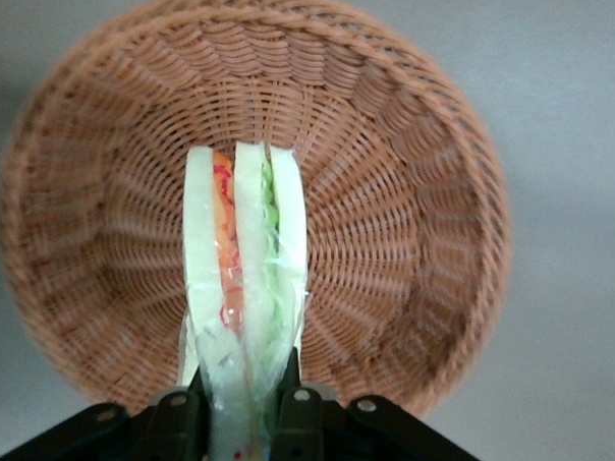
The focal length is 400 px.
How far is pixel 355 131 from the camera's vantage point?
0.243 m

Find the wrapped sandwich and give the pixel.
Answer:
(244, 277)

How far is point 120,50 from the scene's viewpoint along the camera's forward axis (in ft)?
0.641

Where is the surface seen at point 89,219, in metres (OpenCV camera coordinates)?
(-0.145, -0.007, 0.260)

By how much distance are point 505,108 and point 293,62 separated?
0.456 ft

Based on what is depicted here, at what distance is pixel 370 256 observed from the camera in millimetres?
266

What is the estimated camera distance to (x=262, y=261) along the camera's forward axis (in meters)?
0.138

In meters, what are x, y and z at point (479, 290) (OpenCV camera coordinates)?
(0.099, 0.035, 0.228)

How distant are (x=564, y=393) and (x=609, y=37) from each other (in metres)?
0.261

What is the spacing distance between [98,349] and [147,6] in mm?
215

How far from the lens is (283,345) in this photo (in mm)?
132

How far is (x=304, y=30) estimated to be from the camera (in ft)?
0.629

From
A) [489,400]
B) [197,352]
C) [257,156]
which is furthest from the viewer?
[489,400]

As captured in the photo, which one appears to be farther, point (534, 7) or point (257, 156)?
point (534, 7)

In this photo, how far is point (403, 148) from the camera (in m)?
0.240

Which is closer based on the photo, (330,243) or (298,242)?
(298,242)

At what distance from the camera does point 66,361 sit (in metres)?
0.251

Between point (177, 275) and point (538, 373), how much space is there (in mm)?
288
